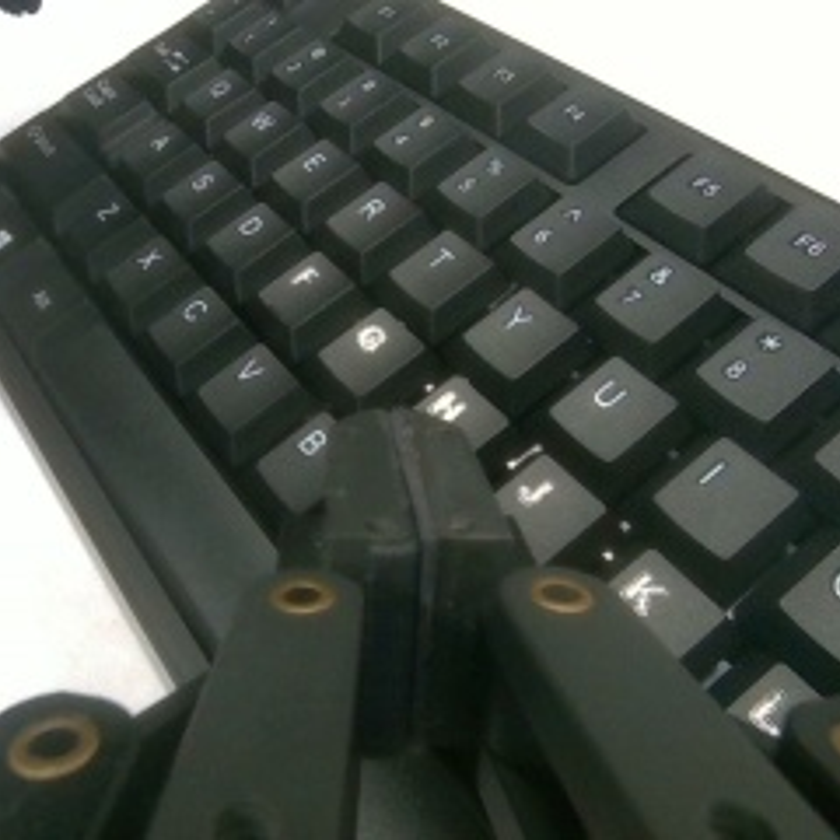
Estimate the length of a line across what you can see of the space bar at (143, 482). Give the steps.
Physical size ≈ 1.7 cm
Opposite edges: (113, 502), (199, 447)
Size in the image = √((199 - 113)² + (502 - 447)²) = 102 px
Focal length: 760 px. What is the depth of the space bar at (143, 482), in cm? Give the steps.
Depth = focal length · physical size / size in the image = 760 · 1.7 / 102 = 12.7 cm
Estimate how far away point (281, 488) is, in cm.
11.6
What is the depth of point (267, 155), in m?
0.155
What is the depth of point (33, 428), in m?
0.141
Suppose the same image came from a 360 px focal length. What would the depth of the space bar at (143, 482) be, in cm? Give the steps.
Depth = focal length · physical size / size in the image = 360 · 1.7 / 102 = 6.0 cm
